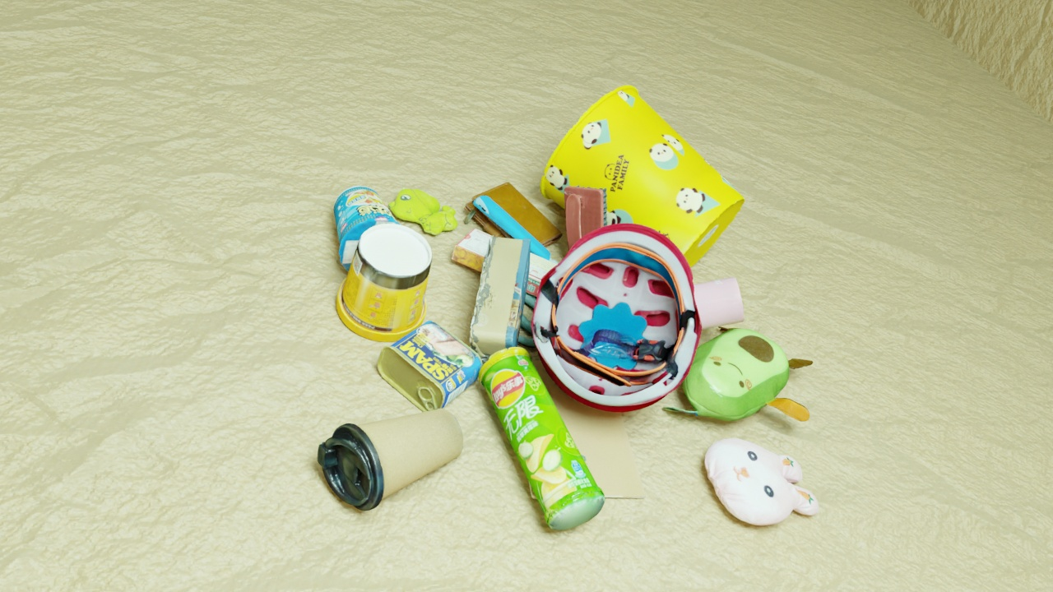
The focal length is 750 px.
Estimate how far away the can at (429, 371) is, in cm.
93.3
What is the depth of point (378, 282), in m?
0.912
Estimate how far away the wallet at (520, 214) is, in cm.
119.8
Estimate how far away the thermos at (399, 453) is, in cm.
81.7
